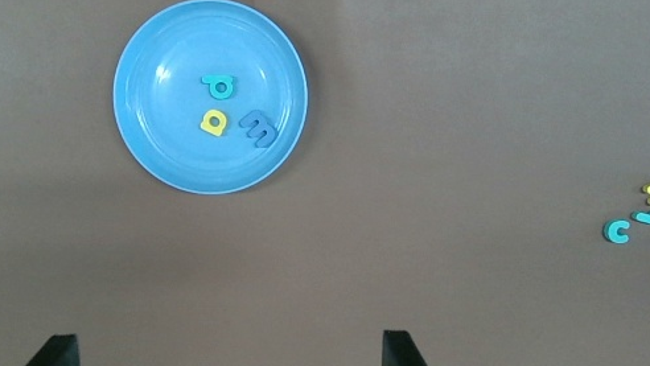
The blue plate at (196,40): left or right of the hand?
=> From what I can see, left.
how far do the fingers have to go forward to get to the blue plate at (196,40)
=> The blue plate at (196,40): 37.8 cm.
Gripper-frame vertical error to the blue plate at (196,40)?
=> Move 14.1 cm up.
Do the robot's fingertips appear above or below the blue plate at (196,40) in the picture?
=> In the picture, the robot's fingertips are below the blue plate at (196,40).
